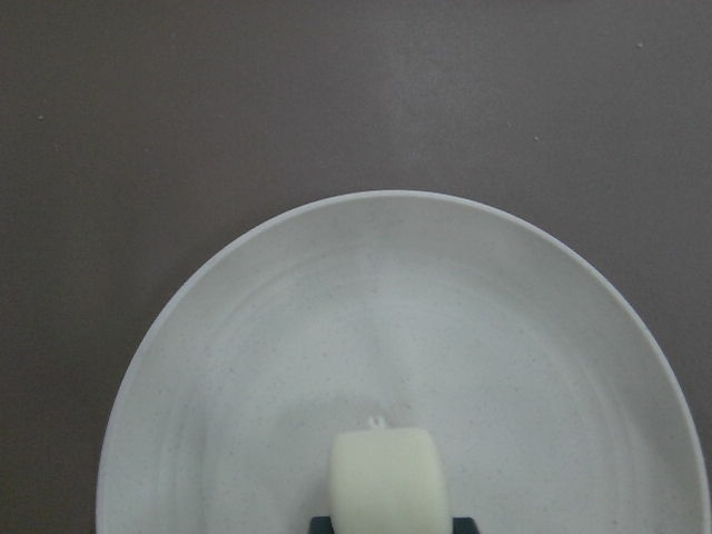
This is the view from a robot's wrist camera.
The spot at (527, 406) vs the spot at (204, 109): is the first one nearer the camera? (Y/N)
Y
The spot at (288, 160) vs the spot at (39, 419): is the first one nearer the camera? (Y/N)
N
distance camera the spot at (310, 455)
I'd say 0.189 m.
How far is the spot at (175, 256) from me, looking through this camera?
It's roughly 0.211 m from the lens.
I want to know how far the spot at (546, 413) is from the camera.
Roughly 0.199 m.
